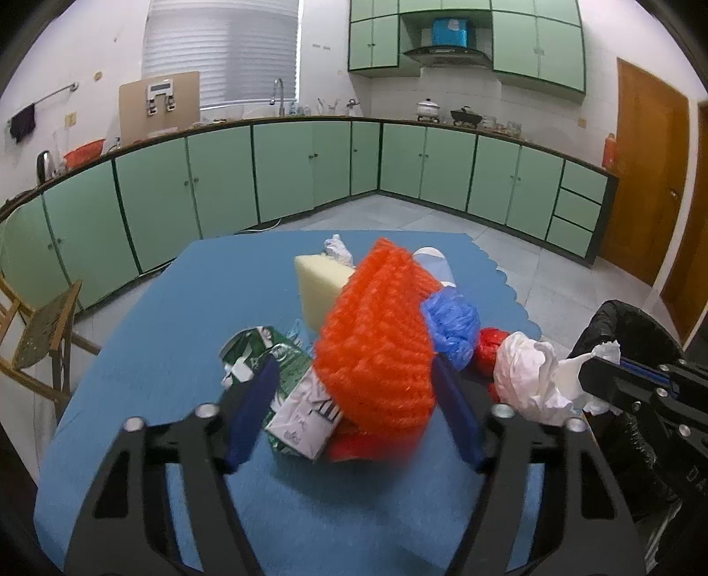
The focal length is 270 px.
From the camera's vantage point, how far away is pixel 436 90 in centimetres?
221.1

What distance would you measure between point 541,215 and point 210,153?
92.47 inches

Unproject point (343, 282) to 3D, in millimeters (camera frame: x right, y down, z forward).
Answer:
(-11, -7, 217)

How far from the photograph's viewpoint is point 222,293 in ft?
1.100

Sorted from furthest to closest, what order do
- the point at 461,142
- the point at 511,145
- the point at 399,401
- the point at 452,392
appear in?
the point at 461,142 > the point at 511,145 > the point at 399,401 > the point at 452,392

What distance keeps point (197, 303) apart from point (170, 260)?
1383mm

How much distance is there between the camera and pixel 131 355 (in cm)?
23.0

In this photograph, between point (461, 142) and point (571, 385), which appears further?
point (461, 142)

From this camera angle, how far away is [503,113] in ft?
6.288

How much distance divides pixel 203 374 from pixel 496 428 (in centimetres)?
25.1

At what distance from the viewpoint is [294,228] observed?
1855mm

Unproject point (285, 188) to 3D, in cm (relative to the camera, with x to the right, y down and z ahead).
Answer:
(-50.8, -72.4, 180.2)

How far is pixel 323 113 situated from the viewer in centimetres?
230.6

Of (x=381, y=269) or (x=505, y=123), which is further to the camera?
(x=505, y=123)

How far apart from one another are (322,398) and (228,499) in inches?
4.39

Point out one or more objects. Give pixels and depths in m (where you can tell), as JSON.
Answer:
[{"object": "orange foam net", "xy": [376, 337]}, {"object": "desk", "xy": [155, 319], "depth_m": 0.284}]

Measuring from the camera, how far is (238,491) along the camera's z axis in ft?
0.465

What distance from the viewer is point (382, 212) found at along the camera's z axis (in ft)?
7.185
